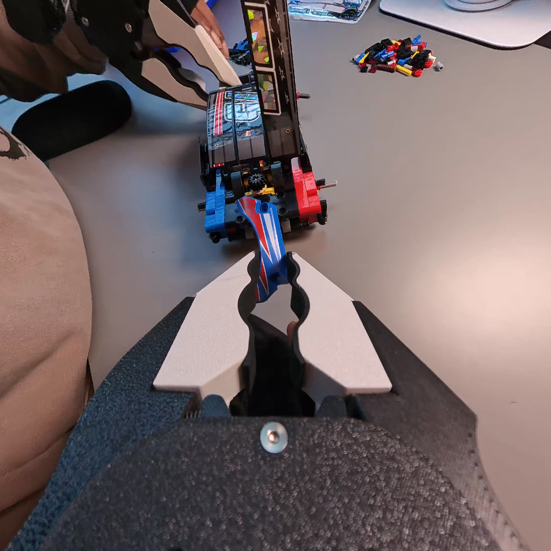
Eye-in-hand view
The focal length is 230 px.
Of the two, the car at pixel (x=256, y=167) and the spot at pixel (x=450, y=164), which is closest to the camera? car at pixel (x=256, y=167)
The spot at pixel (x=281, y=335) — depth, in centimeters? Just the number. 17.2
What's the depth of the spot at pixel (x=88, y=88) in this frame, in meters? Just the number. 0.362
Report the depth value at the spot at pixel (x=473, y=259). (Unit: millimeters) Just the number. 182
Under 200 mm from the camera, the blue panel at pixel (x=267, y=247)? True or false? True.
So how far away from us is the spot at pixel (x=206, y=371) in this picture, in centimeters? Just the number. 6.7
